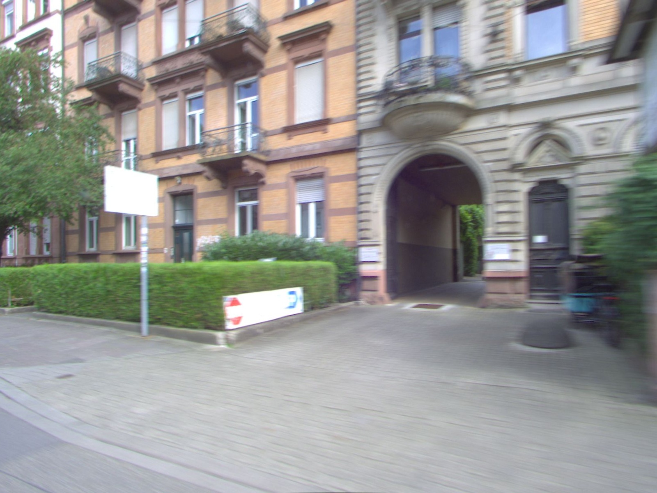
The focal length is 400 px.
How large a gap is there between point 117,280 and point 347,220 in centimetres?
637

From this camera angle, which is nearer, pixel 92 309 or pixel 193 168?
pixel 92 309

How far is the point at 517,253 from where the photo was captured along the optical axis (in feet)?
32.4

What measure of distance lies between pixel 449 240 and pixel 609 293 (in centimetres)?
1538

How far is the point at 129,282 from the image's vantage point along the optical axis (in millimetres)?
8059

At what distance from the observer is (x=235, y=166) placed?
14.0 metres

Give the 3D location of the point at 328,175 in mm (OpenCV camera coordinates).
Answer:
(1, -2109, 12475)

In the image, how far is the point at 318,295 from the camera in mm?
9655

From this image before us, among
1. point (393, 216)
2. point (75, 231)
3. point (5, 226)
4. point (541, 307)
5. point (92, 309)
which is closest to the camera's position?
point (92, 309)

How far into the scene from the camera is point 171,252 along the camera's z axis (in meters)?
15.8

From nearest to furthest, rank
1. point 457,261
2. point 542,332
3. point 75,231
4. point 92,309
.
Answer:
point 542,332 → point 92,309 → point 75,231 → point 457,261

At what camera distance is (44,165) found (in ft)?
41.7

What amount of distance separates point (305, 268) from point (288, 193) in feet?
15.0

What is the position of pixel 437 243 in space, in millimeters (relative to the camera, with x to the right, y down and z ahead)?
(5278, -139, 19357)

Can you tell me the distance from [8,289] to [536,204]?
46.7ft

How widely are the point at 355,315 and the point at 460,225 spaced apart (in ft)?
51.4

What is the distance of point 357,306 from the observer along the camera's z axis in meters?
11.2

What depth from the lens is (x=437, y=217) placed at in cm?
1953

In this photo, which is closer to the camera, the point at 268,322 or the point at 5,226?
the point at 268,322

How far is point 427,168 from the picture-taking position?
1304 cm

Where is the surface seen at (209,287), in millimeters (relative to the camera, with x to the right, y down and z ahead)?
(-2022, 669, 6894)

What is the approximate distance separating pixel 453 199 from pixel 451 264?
379cm

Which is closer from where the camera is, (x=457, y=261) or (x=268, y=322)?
(x=268, y=322)
